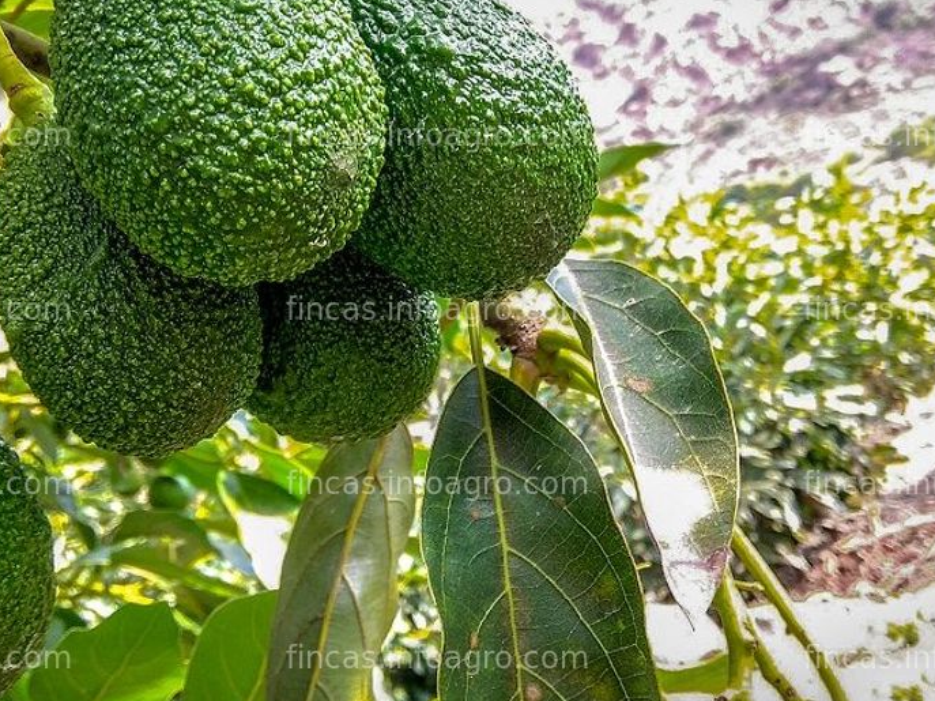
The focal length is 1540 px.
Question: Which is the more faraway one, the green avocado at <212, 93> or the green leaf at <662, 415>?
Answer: The green leaf

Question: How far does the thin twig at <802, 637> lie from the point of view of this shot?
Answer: About 19.5 in

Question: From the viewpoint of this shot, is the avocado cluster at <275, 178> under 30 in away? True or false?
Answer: True

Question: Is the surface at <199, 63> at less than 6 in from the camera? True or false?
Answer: False

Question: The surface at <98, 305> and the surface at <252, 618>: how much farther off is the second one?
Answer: About 6.3 in

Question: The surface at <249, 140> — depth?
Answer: About 13.0 in

